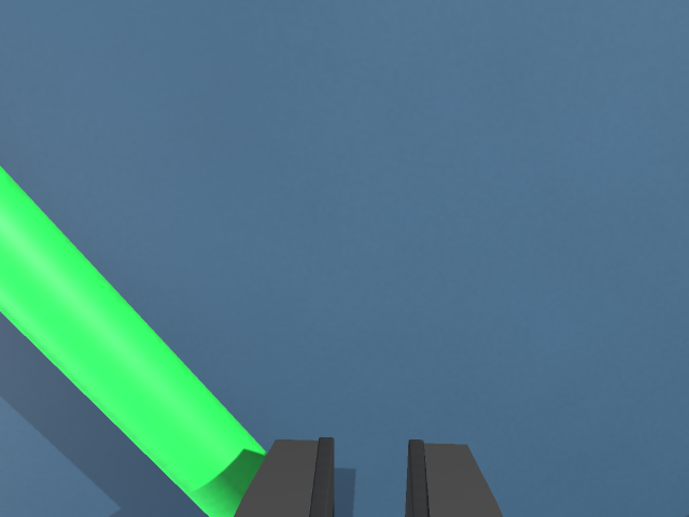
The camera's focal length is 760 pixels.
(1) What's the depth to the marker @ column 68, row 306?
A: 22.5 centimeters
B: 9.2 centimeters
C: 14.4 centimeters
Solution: B
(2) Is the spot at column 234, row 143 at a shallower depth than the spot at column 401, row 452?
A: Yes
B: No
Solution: A
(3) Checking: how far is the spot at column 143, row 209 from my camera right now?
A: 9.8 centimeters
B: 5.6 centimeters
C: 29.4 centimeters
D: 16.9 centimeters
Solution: A
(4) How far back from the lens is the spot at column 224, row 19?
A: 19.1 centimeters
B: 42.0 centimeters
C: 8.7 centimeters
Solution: C
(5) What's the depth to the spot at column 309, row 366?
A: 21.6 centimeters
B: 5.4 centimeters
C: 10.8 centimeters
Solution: C
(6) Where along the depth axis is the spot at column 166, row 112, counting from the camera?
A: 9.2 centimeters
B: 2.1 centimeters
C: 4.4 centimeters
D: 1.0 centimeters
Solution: A
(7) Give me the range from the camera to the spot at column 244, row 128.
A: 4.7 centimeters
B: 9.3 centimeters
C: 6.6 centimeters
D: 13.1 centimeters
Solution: B
